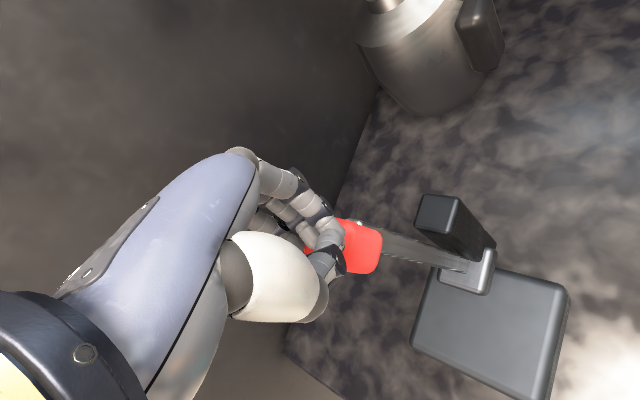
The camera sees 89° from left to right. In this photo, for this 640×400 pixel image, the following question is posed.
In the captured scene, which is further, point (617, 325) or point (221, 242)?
point (617, 325)

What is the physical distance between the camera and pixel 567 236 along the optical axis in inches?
17.34

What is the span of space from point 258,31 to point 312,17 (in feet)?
0.427

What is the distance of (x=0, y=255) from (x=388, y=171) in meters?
0.585

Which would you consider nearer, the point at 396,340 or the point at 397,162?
the point at 396,340

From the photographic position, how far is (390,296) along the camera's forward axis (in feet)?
1.846

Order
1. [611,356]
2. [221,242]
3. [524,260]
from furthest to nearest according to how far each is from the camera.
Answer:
[524,260] → [611,356] → [221,242]

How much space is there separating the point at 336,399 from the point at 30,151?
81.1cm

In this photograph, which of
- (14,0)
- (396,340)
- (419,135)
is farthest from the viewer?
(419,135)

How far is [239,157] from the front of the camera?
131 mm

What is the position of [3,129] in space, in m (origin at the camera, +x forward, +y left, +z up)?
(0.335, 0.324, 0.072)

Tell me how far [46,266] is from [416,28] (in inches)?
22.44

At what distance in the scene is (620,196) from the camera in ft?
1.384

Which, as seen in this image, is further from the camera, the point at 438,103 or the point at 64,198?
the point at 438,103

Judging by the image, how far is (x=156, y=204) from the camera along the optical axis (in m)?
0.104

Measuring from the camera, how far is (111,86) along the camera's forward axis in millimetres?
396

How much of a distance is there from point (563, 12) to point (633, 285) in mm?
461

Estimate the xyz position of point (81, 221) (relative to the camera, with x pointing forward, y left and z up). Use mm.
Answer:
(393, 286, -26)

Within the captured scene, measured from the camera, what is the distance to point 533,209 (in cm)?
47.8

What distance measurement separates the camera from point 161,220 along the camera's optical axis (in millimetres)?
92

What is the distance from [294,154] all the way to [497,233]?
0.365 meters

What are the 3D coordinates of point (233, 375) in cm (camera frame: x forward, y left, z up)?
(58.6, 15.5, -31.4)

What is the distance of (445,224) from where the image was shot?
311mm
